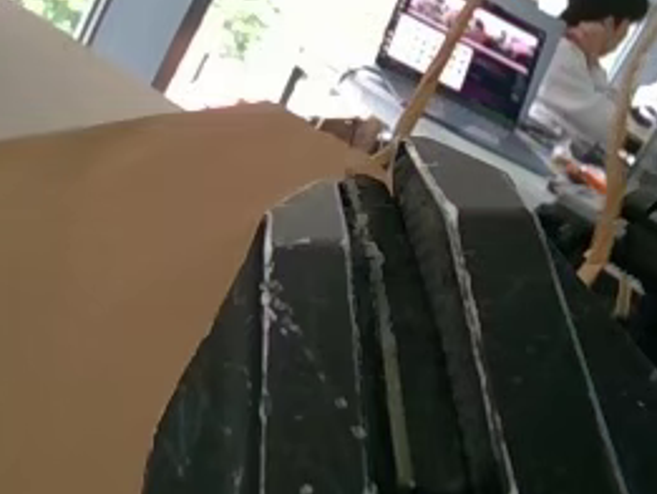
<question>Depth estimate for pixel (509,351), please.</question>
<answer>Roughly 6.5 cm.</answer>
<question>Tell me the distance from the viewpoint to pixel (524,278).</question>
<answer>Roughly 7.0 cm.</answer>
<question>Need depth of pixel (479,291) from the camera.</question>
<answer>Roughly 6.8 cm.</answer>
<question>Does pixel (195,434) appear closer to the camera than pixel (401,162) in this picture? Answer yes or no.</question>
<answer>Yes.</answer>
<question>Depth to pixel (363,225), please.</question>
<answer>Roughly 8.1 cm.</answer>
